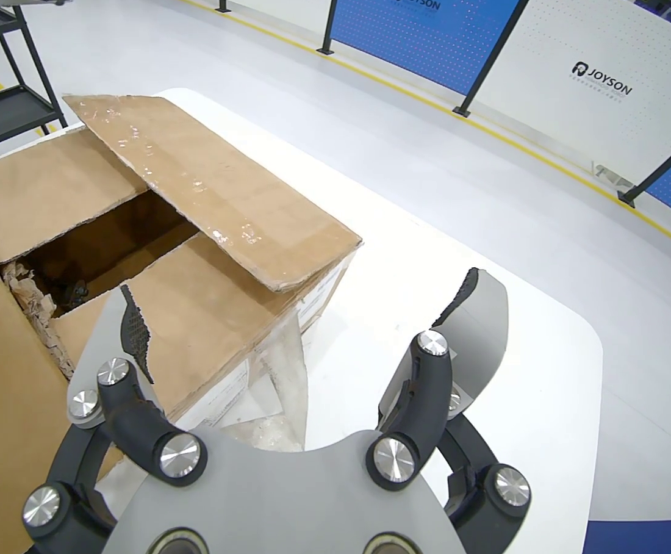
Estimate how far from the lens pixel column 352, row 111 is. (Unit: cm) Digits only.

216.4

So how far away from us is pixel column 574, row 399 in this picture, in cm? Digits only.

44.6

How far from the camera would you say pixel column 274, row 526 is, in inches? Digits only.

2.0

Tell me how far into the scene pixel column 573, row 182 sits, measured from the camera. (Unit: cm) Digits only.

233.9

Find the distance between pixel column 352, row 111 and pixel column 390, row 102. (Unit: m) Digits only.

0.414

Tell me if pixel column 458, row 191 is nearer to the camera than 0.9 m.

No.

